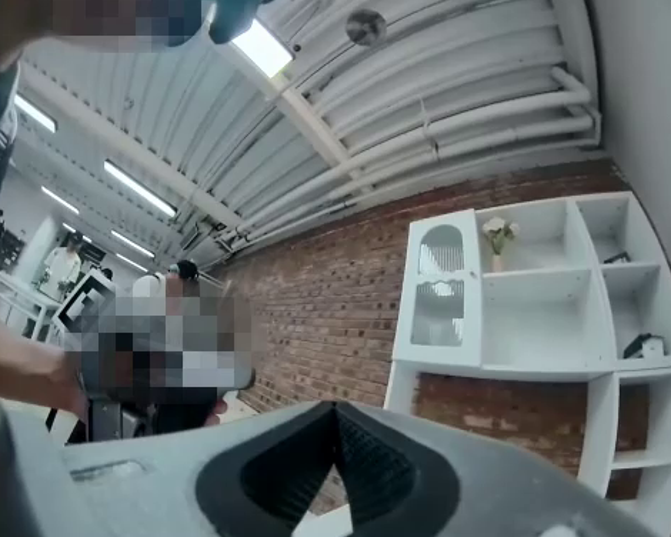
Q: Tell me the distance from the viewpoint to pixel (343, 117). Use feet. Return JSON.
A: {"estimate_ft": 5.3}
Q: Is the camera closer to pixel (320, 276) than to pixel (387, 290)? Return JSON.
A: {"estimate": false}
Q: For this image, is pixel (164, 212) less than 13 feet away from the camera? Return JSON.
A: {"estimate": true}
